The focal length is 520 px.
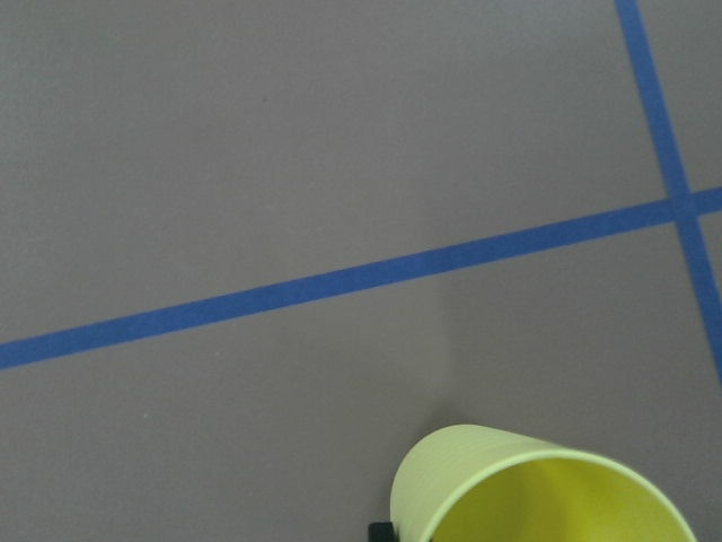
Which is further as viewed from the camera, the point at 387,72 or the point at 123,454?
the point at 387,72

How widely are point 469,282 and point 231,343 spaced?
0.099 meters

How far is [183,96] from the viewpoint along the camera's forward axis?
0.720 feet

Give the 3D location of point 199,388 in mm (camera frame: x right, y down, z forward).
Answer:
(-64, 45, 206)

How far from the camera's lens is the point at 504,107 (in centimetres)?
22.3

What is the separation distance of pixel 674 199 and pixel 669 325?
5.3cm

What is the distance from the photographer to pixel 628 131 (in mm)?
224

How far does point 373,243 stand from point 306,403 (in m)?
0.070

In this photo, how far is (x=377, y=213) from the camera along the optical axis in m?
0.217

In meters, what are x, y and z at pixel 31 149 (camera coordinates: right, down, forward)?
(-0.136, -0.051, 0.215)

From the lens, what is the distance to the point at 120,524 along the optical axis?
0.656 feet

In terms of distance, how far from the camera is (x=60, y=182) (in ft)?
0.702

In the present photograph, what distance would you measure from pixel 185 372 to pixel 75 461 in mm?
53

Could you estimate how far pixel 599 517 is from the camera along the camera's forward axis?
0.644 feet

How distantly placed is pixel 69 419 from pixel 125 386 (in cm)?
2.5

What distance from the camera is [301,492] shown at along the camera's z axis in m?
0.203

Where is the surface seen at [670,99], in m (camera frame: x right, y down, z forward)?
(0.134, -0.075, 0.226)

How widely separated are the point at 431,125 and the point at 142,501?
189mm

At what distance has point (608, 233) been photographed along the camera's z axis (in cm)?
21.9
